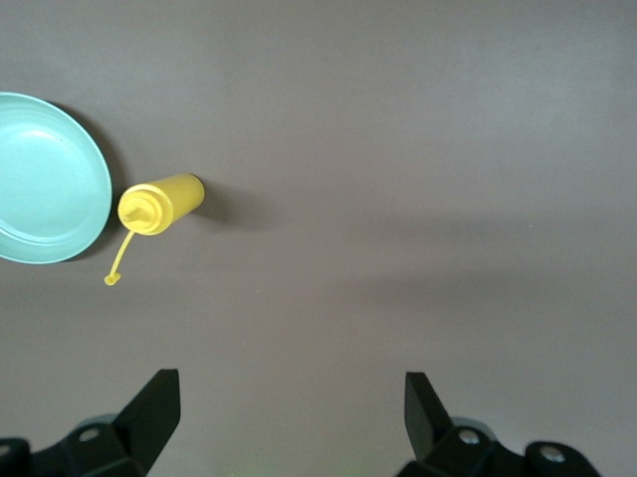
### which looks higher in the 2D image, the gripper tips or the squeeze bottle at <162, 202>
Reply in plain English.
In the 2D image, the squeeze bottle at <162, 202> appears higher than the gripper tips.

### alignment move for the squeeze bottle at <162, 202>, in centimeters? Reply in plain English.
13.2cm left and 7.2cm up should do it.

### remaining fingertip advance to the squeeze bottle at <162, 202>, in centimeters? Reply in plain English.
Something like 19.7cm.

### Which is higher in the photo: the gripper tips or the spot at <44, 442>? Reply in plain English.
The gripper tips are higher in the photo.

